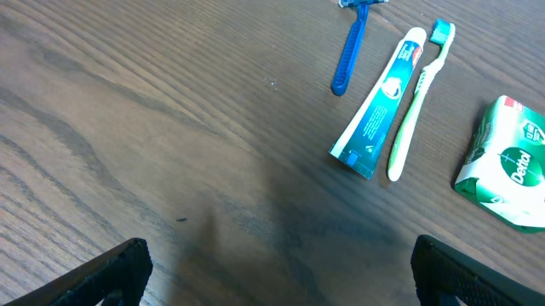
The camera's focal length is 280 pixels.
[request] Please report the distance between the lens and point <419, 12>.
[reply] approximately 275 mm
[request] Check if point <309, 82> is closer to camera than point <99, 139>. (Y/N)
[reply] N
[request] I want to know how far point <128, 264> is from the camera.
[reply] approximately 82 mm
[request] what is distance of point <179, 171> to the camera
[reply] approximately 176 mm
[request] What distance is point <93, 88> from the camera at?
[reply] approximately 192 mm
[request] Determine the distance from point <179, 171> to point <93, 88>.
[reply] approximately 89 mm
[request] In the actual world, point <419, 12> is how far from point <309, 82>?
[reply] approximately 156 mm
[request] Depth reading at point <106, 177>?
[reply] approximately 168 mm
